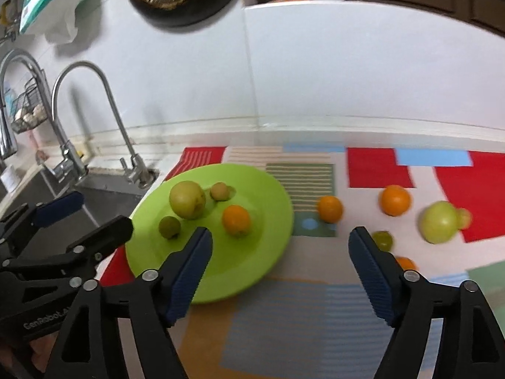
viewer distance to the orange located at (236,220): 9.6 in.
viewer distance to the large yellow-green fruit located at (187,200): 10.2 in.
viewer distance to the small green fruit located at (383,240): 8.3 in.
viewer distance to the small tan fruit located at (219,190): 11.7 in.
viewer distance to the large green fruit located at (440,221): 7.8 in.
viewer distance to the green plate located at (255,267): 8.3 in.
